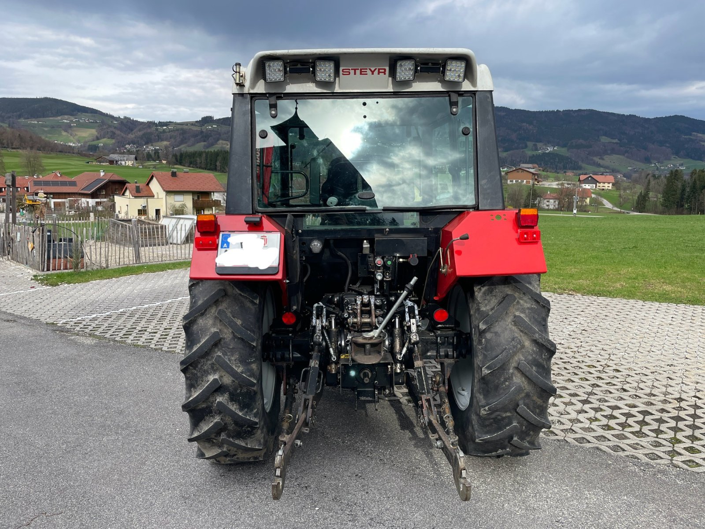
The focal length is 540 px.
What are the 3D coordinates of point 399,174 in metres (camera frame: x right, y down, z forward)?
(0.30, -0.57, 3.44)

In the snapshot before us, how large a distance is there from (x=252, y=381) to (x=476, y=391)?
4.22ft

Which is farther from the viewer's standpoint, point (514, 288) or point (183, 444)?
point (183, 444)

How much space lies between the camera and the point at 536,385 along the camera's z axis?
3.08m

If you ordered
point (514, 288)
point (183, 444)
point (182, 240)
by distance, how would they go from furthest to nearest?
point (182, 240)
point (183, 444)
point (514, 288)

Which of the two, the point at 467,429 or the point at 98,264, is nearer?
the point at 467,429

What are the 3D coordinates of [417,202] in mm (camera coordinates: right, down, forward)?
(414, -395, 3451)

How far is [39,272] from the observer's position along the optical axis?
13.8 meters

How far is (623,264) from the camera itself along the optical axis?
16094 mm

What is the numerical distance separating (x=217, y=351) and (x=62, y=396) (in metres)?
2.84

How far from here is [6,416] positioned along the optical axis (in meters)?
4.55

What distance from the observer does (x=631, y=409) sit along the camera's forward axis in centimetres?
457

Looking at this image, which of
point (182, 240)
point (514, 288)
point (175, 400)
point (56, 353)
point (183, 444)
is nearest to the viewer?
point (514, 288)

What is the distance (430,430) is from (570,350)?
377 centimetres

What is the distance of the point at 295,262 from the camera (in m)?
3.29

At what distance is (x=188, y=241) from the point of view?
1972cm

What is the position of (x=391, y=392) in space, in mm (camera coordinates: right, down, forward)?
(258, 844, 3605)

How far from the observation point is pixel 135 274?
13.8 metres

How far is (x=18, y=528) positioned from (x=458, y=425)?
8.45 feet

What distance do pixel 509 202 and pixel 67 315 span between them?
2570 inches

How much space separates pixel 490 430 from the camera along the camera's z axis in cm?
312

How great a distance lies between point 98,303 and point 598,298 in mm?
9172

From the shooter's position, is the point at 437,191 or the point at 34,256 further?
the point at 34,256
